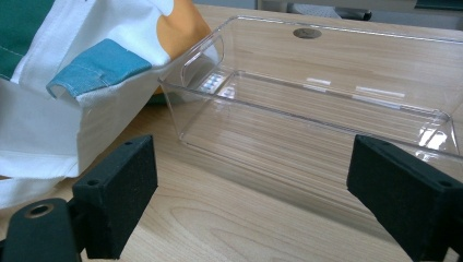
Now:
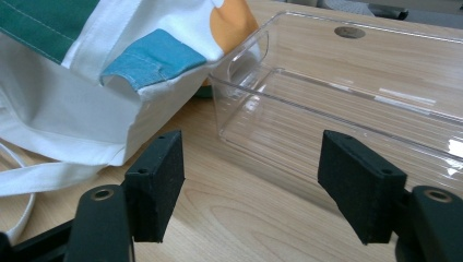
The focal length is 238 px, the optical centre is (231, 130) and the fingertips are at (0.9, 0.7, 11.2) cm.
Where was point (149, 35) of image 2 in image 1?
[96, 45]
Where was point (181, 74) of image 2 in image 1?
[125, 80]
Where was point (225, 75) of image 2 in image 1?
[178, 80]
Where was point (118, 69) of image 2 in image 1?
[58, 78]
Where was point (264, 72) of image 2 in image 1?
[225, 75]
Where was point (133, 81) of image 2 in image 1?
[71, 88]
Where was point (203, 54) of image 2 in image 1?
[149, 59]
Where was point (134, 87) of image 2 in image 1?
[73, 94]
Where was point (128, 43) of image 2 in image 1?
[76, 54]
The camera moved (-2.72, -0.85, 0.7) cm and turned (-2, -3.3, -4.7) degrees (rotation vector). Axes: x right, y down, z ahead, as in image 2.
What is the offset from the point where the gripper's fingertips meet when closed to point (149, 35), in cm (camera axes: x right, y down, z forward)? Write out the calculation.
Match in image 1: (96, 45)
Lens distortion: small
With the camera's turn undone = (96, 45) rotated by (2, 3.3, 4.7) degrees = (119, 28)
Disparity in x = 119 − 149 = -30 px
Pixels from centre = 119 − 231 = -112 px
Depth = (focal length × move right − pixels from centre × move ahead) / disparity = (238 × (-2.72) − (-112) × 0.7) / (-30) = (-647.36 − (-78.4)) / (-30) = -568.96 / (-30) = 19.0 cm
Right of the camera = (x − centre x) × depth / focal length = (149 − 231) × 19.0 / 238 = -6.5 cm
Down from the camera = (y − centre y) × depth / focal length = (35 − 130) × 19.0 / 238 = -7.6 cm
Offset = (right, down, depth) − fingertips = (-6.5, -7.6, 19.0) − (0.9, 0.7, 11.2) = (-7.4, -8.3, 7.8) cm
Would closing now pinch that exact spot? no
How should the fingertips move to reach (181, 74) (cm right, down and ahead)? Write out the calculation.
Match in image 1: (125, 80)
Lens distortion: small
With the camera's turn undone = (125, 80) rotated by (2, 3.3, 4.7) degrees = (145, 65)
Disparity in x = 145 − 181 = -36 px
Pixels from centre = 145 − 231 = -86 px
Depth = (focal length × move right − pixels from centre × move ahead) / disparity = (238 × (-2.72) − (-86) × 0.7) / (-36) = (-647.36 − (-60.2)) / (-36) = -587.16 / (-36) = 16.3 cm
Right of the camera = (x − centre x) × depth / focal length = (181 − 231) × 16.3 / 238 = -3.4 cm
Down from the camera = (y − centre y) × depth / focal length = (74 − 130) × 16.3 / 238 = -3.8 cm
Offset = (right, down, depth) − fingertips = (-3.4, -3.8, 16.3) − (0.9, 0.7, 11.2) = (-4.3, -4.5, 5.1) cm
Would closing now pinch that exact spot? no
